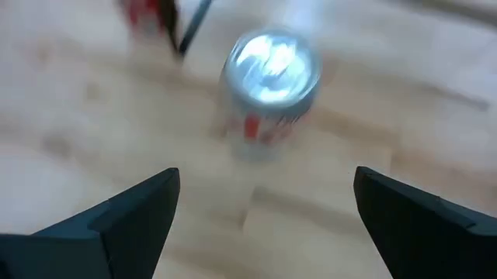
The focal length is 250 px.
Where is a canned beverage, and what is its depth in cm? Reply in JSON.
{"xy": [272, 70], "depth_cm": 14.7}
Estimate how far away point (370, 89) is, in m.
0.29
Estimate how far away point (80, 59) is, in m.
0.28
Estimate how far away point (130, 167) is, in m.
0.25
